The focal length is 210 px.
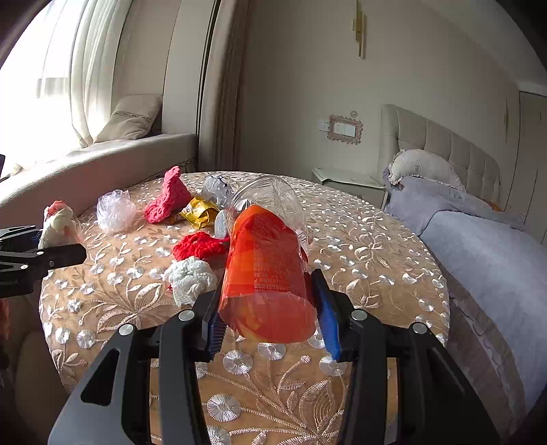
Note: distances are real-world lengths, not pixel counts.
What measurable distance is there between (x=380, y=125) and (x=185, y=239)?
1.645 meters

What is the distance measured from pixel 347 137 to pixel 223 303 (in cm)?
164.1

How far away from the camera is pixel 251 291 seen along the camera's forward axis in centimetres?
7.4

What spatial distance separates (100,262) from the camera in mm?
223

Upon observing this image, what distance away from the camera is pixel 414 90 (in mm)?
1185

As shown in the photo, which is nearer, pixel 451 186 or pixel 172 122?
pixel 172 122

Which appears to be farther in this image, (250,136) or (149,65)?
(250,136)

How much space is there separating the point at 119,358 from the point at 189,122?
4.104 ft

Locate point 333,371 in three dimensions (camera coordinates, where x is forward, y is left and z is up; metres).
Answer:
(0.142, -0.051, -0.125)

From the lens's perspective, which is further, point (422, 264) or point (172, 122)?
point (172, 122)

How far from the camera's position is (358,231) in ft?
1.297

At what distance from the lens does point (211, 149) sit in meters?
1.016

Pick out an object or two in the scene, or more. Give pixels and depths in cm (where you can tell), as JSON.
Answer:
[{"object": "bed", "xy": [496, 246]}, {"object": "white crumpled wad", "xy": [189, 278], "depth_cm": 20.0}, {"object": "cushioned bench", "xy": [102, 160], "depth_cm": 40.5}, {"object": "orange label", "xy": [266, 269], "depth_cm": 8.3}]

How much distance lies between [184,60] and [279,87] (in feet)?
2.312

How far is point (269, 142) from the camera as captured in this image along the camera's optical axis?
147.1cm

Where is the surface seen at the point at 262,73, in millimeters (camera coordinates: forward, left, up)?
(1228, 77, 1091)

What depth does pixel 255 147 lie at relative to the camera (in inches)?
58.43

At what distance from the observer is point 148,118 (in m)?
0.958
